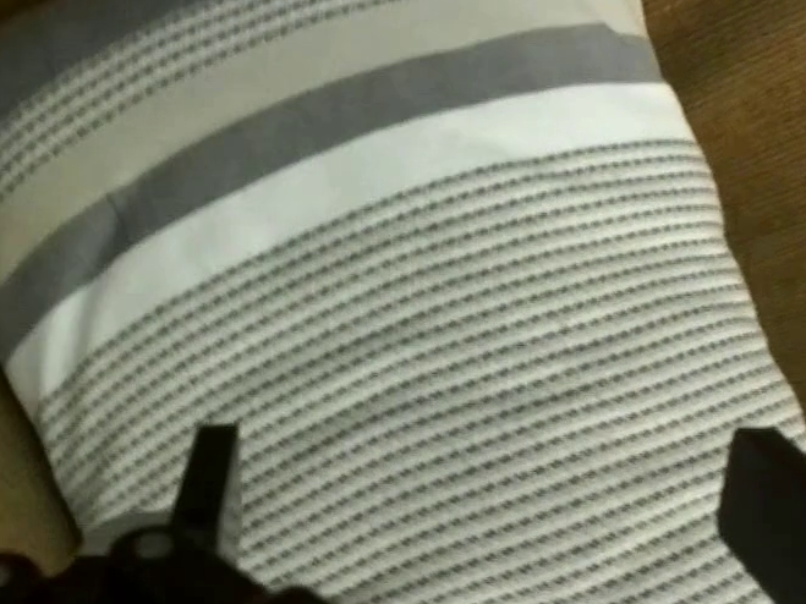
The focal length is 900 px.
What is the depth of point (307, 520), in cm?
31.1
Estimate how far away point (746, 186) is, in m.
0.450
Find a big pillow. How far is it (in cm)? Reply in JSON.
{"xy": [305, 174], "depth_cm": 31.9}
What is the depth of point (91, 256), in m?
0.332
